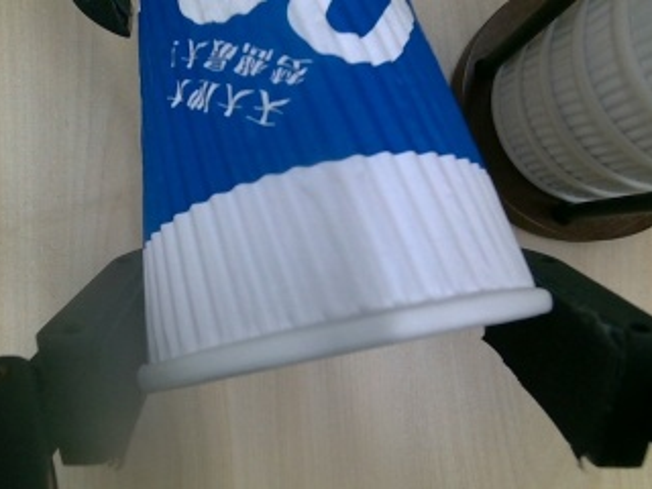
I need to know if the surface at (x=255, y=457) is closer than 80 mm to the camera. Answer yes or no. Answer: No.
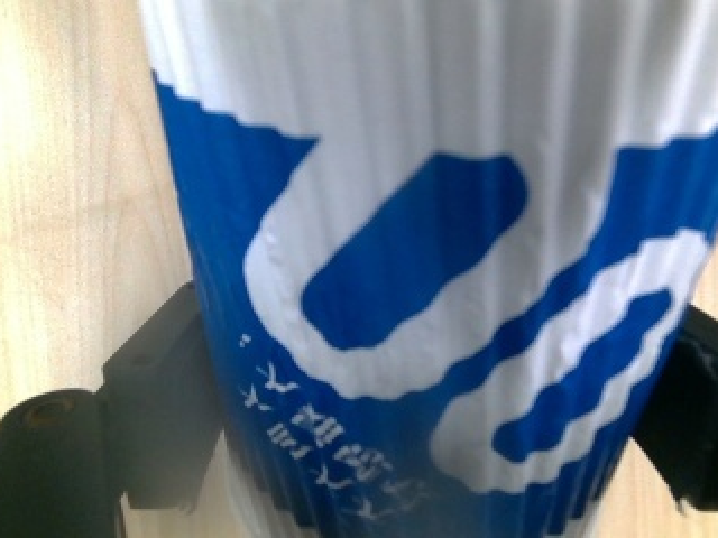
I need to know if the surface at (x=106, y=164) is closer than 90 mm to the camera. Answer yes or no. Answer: No.
